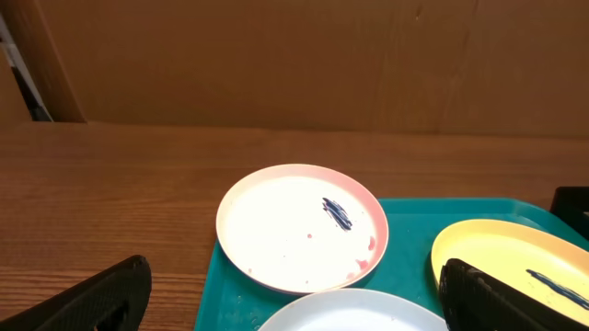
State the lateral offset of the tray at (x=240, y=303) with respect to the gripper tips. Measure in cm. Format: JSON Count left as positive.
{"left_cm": 4.9}
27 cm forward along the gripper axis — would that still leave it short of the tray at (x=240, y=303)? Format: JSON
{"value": false}
